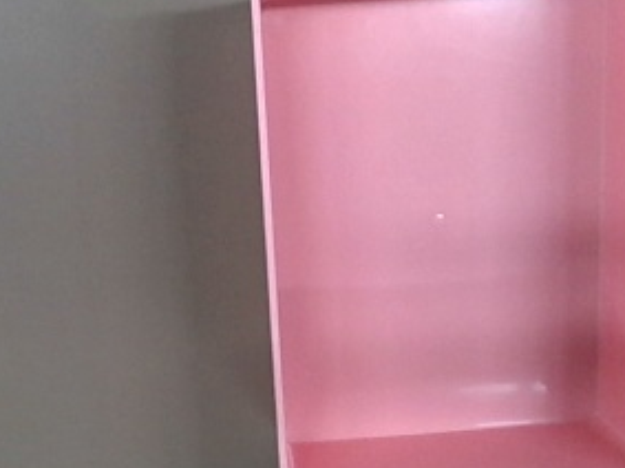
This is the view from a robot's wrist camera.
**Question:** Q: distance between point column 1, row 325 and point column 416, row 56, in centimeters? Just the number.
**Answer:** 32.3

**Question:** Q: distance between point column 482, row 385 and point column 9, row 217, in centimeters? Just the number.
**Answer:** 33.9

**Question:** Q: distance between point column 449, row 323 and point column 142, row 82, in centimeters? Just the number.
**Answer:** 25.9

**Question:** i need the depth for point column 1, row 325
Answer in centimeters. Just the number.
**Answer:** 55.0

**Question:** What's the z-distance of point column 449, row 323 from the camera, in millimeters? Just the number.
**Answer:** 596

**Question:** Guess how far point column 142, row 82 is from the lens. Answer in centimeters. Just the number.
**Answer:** 53.4

